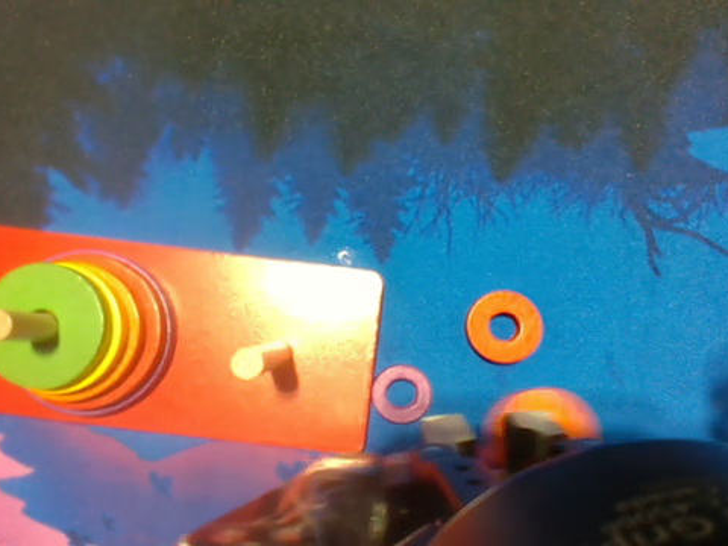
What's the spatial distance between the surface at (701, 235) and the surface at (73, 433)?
22.0cm
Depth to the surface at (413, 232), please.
23.3cm
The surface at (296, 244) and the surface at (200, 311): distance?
3.9cm
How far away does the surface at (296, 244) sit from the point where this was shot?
23.3cm
